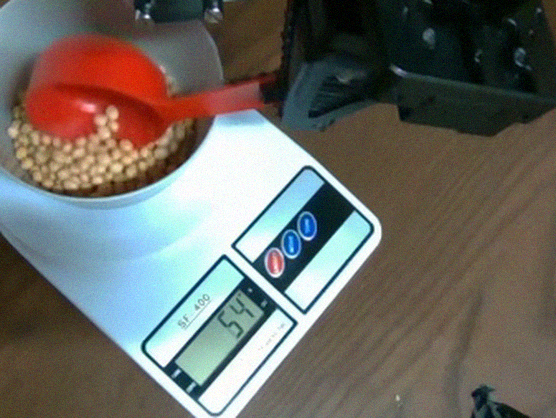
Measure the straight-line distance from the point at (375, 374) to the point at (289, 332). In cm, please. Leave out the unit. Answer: 5.8
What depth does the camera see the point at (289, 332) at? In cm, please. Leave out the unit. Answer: 29.0
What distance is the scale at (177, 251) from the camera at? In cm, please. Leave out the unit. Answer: 28.6
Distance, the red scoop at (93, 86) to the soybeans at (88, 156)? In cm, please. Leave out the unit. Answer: 4.5
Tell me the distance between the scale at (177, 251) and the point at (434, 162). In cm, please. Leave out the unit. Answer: 17.8
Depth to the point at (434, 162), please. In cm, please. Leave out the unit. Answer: 36.0
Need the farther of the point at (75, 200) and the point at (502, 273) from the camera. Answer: point at (502, 273)
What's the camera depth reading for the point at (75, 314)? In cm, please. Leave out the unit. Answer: 28.6
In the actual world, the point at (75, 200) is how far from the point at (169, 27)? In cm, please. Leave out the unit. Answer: 10.9
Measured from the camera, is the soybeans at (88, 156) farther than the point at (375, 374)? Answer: nope
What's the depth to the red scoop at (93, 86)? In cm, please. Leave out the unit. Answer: 23.1
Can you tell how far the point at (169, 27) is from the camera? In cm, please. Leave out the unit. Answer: 28.1
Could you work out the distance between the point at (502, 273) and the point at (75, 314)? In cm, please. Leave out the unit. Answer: 25.6
